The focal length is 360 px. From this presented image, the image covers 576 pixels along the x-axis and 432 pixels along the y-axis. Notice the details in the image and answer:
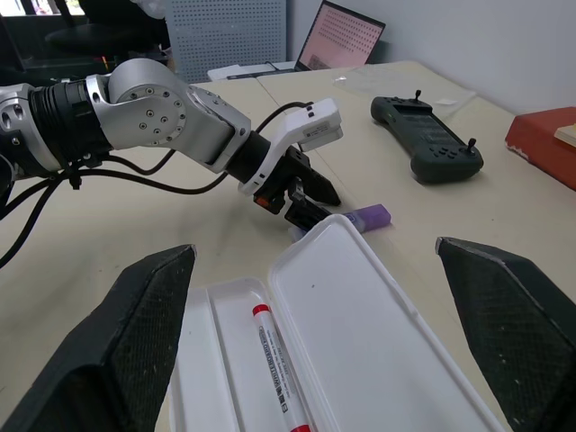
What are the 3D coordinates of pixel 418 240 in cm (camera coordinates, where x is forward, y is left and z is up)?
(38.1, -14.4, -2.5)

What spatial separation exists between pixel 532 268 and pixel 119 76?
0.30 metres

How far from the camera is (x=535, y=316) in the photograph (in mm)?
64

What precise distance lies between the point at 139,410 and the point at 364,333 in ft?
0.65

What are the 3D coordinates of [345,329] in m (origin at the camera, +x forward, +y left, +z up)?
(0.250, -0.043, -0.080)

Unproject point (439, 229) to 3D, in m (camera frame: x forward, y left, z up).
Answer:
(0.396, -0.174, -0.014)

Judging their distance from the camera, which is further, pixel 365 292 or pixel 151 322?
pixel 365 292

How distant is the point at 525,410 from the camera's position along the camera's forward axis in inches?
2.62

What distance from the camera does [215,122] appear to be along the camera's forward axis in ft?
1.01

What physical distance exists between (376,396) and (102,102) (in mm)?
282

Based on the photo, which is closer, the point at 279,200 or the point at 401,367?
the point at 401,367

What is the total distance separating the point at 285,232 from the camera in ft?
1.25

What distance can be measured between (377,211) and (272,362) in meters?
0.20

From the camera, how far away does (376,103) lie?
586mm

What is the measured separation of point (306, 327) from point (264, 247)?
112 millimetres

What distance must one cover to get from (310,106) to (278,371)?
22.8 cm

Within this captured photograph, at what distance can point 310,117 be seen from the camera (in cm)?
31.6

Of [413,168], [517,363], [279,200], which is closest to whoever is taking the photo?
[517,363]

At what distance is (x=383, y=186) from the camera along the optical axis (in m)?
0.46

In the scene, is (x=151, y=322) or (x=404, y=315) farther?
(x=404, y=315)

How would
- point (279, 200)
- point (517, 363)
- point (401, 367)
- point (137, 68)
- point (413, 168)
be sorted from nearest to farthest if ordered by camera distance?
point (517, 363) < point (401, 367) < point (137, 68) < point (279, 200) < point (413, 168)

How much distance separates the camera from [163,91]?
10.71 inches

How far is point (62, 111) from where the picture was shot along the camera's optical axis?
0.857ft
